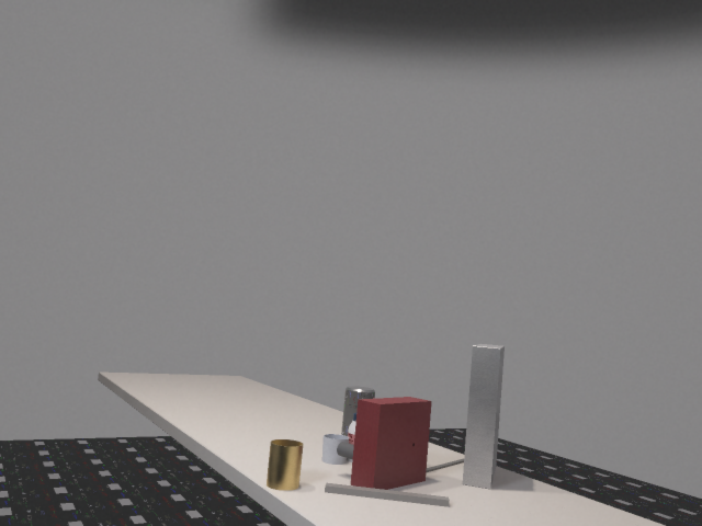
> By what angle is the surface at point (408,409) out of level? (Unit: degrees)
90
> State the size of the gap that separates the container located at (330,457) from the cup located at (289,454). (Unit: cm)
15
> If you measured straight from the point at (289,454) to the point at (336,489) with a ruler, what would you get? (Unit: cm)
9
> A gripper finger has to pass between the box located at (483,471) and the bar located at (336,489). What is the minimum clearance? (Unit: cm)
13
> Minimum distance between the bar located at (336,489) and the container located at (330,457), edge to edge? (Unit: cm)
16
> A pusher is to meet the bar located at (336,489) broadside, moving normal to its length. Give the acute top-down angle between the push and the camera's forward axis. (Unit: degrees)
4
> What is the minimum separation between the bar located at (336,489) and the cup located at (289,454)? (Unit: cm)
4
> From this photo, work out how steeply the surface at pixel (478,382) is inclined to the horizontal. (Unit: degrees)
90
